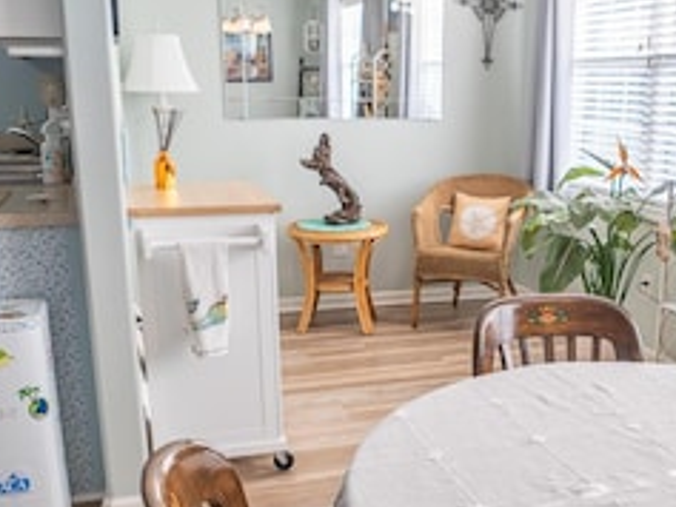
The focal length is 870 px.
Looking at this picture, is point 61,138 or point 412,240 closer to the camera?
point 61,138

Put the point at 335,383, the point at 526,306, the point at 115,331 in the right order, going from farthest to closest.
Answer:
the point at 335,383
the point at 115,331
the point at 526,306

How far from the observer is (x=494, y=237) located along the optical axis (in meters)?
4.58

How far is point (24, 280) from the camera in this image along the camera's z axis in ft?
8.78

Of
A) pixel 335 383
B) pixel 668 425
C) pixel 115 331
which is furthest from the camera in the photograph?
pixel 335 383

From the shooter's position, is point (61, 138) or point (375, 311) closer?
point (61, 138)

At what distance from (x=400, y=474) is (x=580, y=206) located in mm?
2571

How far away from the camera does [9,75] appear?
17.3ft

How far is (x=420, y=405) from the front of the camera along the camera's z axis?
4.94 feet

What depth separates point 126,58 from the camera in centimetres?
463

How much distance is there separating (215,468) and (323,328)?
3465 millimetres

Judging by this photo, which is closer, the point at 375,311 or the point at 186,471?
the point at 186,471

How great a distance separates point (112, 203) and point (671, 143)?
8.36ft

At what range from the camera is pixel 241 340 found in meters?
2.92

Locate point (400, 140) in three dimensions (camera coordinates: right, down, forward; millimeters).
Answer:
(384, -622, 5027)

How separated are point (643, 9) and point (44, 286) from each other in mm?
2955

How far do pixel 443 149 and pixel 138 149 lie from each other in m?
1.67

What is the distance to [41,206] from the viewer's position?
2795 millimetres

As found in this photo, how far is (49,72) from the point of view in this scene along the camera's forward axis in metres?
5.07

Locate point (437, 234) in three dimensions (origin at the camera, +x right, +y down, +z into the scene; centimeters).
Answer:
(58, -9, 487)

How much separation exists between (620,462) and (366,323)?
330 centimetres

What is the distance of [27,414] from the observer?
2.44m

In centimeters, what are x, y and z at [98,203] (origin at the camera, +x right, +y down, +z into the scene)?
(-64, -12, 253)
